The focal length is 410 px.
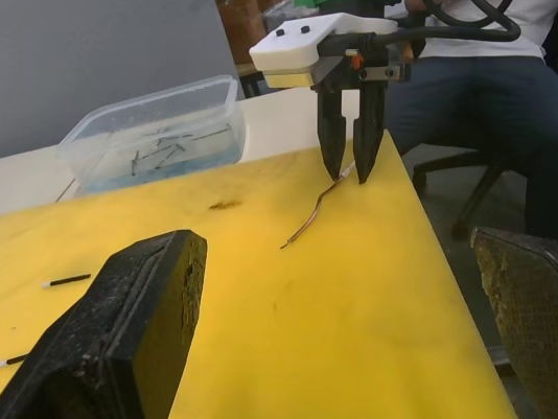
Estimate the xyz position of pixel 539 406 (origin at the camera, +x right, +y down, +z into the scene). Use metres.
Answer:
(0.048, 0.036, 0.073)

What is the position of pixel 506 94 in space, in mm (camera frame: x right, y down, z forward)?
(508, -257, 894)

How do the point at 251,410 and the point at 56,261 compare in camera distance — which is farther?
the point at 56,261

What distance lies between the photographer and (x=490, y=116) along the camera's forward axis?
3.052 ft

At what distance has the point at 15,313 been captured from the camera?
32.7cm

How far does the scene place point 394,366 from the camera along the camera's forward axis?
20.0cm

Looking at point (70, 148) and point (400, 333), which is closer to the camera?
point (400, 333)

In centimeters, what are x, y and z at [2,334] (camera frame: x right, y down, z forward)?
(-20.1, 9.1, 31.0)

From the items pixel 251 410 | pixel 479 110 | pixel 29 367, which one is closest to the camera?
pixel 29 367

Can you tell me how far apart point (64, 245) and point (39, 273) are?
0.039 m

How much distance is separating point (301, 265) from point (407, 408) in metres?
0.117

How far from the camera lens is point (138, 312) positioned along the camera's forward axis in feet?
0.217

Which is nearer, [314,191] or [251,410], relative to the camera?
[251,410]

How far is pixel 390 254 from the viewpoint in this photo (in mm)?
265

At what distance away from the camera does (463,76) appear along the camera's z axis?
929 millimetres

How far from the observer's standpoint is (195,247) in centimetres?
9.6

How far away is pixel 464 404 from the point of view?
0.176 meters

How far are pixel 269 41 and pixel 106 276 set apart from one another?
0.243 meters

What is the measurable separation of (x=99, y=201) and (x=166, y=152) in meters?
0.092

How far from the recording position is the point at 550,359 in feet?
0.227

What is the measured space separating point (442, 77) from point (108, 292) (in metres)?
1.016

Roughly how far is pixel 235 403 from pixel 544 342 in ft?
0.557

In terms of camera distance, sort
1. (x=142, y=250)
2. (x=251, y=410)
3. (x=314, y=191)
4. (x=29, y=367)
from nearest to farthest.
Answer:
(x=29, y=367)
(x=142, y=250)
(x=251, y=410)
(x=314, y=191)
